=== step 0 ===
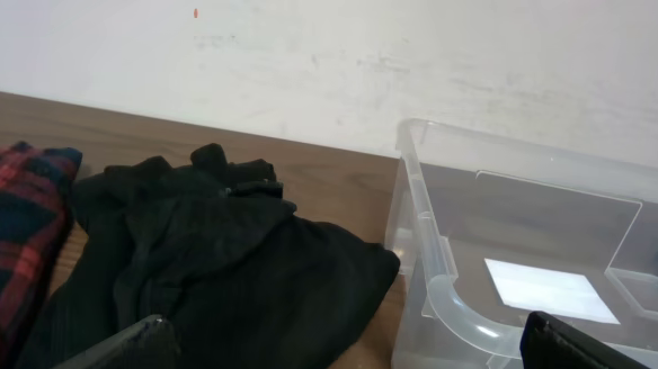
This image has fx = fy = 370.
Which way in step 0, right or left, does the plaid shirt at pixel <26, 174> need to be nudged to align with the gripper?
right
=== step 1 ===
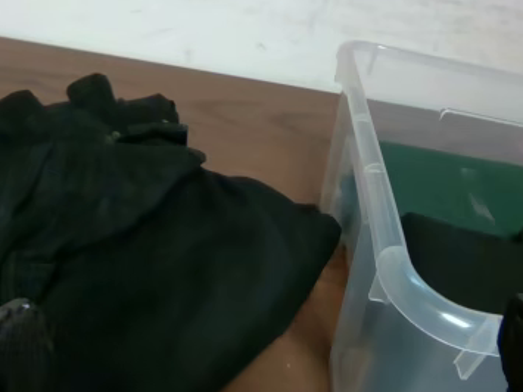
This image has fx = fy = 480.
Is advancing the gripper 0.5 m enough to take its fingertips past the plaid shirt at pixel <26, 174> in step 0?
yes
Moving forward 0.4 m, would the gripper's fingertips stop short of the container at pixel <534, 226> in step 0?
no
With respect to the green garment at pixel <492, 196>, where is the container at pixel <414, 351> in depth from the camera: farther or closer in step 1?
closer
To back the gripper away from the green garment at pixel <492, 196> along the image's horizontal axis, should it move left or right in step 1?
left
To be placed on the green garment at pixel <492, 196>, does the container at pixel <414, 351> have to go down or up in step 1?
up
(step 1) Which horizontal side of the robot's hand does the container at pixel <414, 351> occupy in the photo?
right
